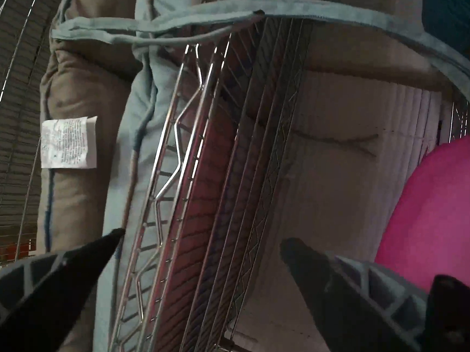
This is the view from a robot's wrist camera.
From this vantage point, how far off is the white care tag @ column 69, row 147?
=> Approximately 0.251 m.
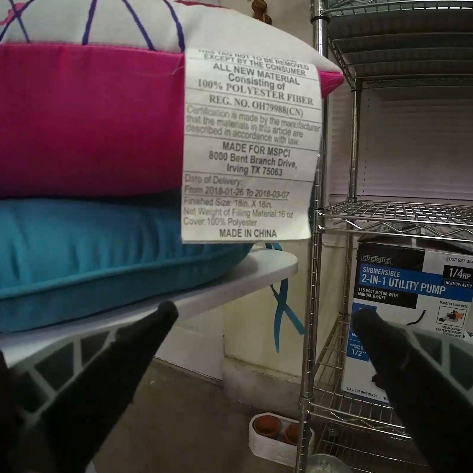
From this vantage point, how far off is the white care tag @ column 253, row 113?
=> Approximately 0.131 m.
